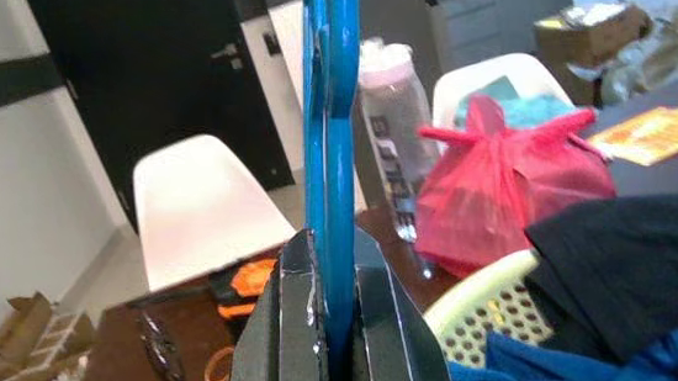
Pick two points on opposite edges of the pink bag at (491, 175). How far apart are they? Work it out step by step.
Actual size ~ 17.5 cm
Opposite edges: (417, 209), (577, 137)
Apparent size = sqrt((577 - 417)**2 + (209 - 137)**2) = 175 px
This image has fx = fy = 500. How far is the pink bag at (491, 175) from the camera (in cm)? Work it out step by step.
Distance from the camera = focal length * actual size / apparent size = 500 * 17.5 / 175 = 50.0 cm
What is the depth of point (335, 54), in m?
0.077
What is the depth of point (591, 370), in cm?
27.2
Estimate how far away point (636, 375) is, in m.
0.267
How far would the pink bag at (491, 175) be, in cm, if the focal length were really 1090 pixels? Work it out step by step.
Distance from the camera = focal length * actual size / apparent size = 1090 * 17.5 / 175 = 109.0 cm
